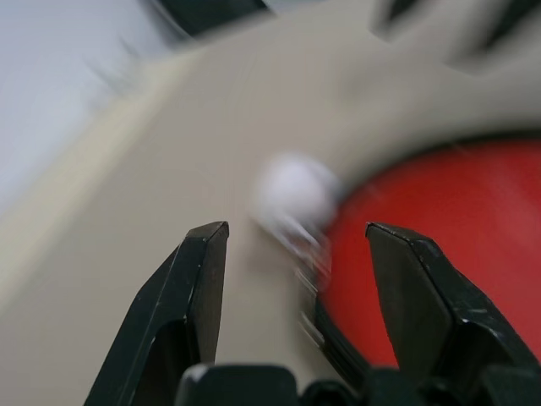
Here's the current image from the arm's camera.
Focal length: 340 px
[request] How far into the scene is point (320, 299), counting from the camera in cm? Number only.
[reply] 17.8
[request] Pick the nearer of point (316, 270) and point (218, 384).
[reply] point (218, 384)
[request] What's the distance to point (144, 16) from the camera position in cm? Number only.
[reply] 82.2
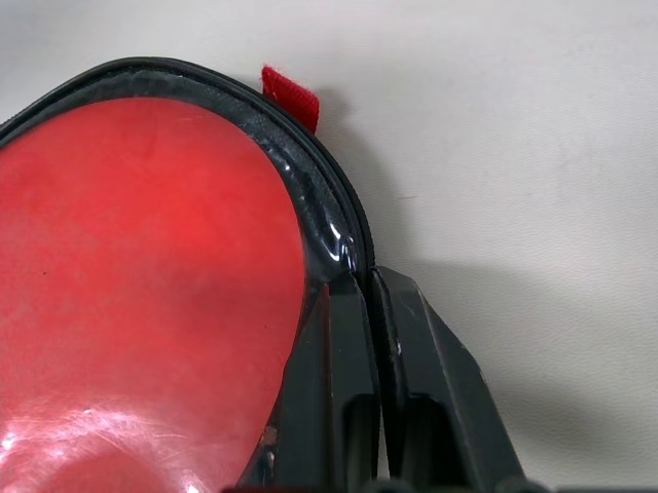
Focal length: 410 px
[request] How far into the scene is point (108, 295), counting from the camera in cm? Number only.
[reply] 11.7
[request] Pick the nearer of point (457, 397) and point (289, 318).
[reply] point (457, 397)
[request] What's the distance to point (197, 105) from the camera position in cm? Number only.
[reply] 12.6
